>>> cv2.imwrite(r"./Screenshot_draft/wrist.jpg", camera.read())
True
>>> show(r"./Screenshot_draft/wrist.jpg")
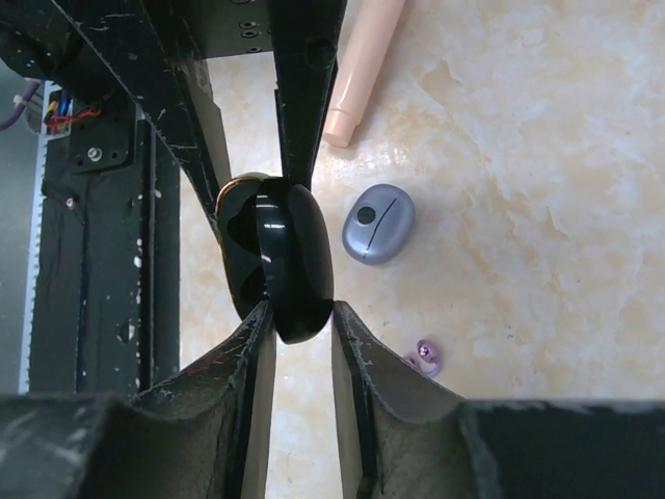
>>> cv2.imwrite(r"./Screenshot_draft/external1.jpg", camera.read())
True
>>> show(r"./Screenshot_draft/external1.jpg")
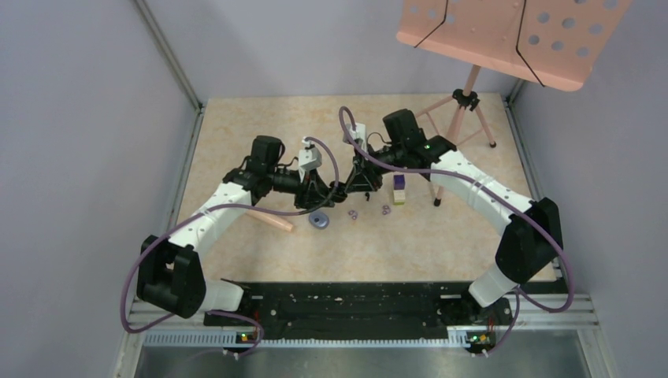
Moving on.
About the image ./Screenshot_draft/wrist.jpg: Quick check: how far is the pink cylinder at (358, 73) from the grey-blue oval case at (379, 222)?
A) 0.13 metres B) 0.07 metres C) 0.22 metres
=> A
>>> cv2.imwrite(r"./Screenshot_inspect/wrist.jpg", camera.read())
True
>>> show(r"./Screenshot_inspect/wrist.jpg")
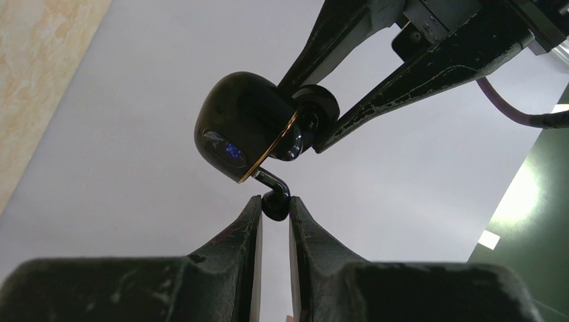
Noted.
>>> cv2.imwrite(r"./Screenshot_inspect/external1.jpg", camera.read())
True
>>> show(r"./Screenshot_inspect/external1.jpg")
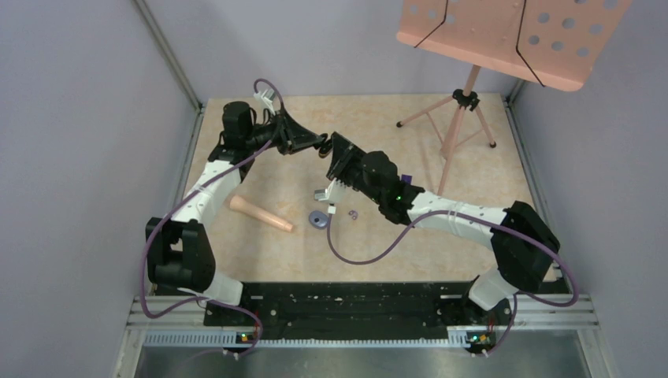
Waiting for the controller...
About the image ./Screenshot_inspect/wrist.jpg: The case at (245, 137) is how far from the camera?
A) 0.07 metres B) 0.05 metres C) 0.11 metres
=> C
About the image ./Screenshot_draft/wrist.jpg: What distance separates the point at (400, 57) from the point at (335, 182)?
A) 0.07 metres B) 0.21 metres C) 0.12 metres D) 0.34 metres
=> C
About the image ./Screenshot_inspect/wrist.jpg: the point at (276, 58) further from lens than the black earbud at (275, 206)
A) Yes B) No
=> A
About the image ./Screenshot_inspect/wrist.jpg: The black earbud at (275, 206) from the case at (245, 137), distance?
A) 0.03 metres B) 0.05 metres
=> B
